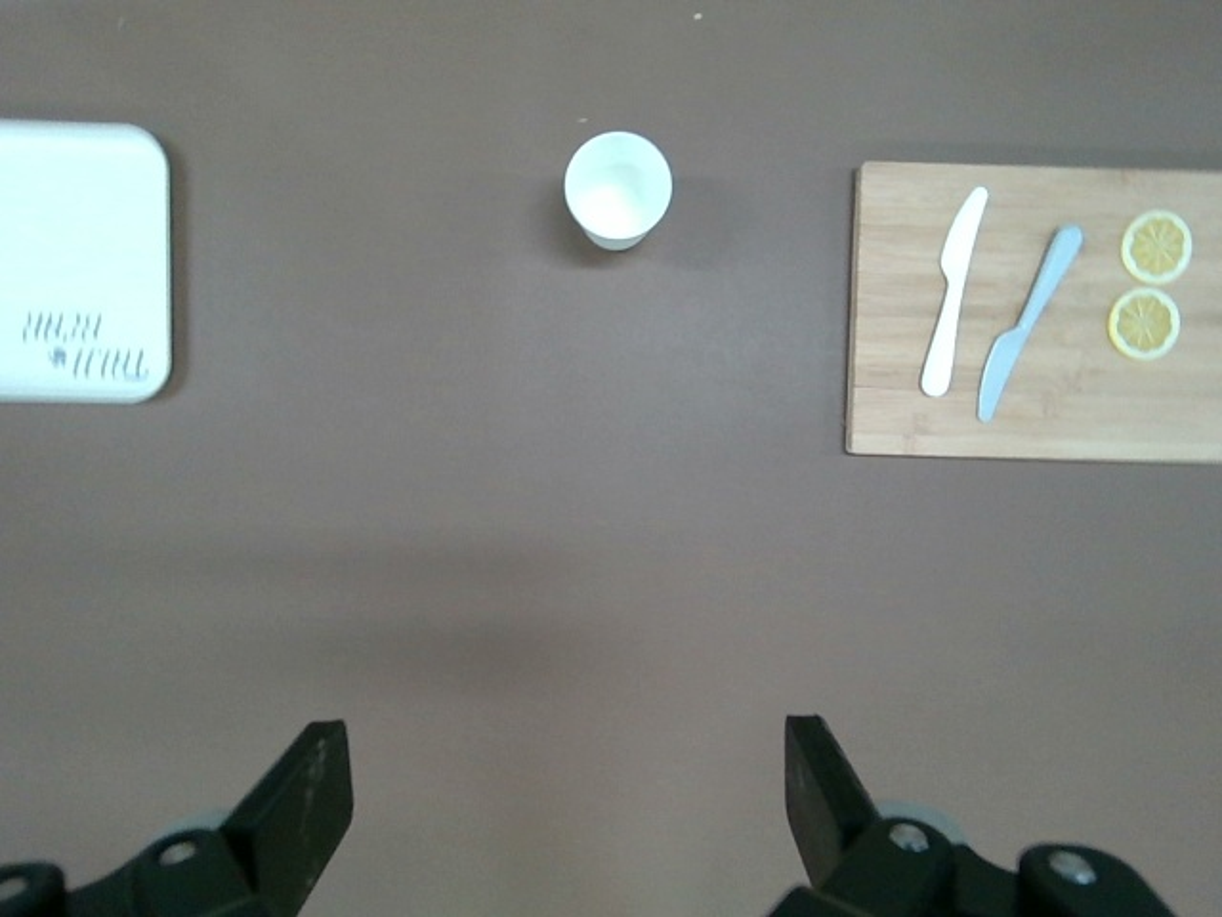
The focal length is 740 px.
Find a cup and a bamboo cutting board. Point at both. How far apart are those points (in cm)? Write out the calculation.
Cup: at (617, 176), depth ≈ 54.8 cm
Bamboo cutting board: at (1079, 400), depth ≈ 60.9 cm
Gap across the image ≈ 41.6 cm
Depth gap = 60.9 - 54.8 = 6.1 cm
Straight-line distance = √(gap across the image² + depth gap²) = √(41.6² + 6.1²) = 42.0 cm
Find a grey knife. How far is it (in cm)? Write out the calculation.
Pixel: (1066, 243)
Opposite edges: (977, 410), (1072, 227)
Size in pixels = √((1072 - 977)² + (410 - 227)²) = 206 px
True size ≈ 16.6 cm
Distance from the camera = focal length × true size / size in pixels = 740 × 16.6 / 206 = 59.6 cm
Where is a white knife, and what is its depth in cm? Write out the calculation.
Pixel: (961, 239)
Opposite edges: (930, 396), (971, 194)
Size in pixels = √((971 - 930)² + (396 - 194)²) = 206 px
True size ≈ 16.8 cm
Distance from the camera = focal length × true size / size in pixels = 740 × 16.8 / 206 = 60.3 cm
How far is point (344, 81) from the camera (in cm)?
60.1
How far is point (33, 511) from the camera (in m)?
0.617
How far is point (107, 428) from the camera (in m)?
0.614
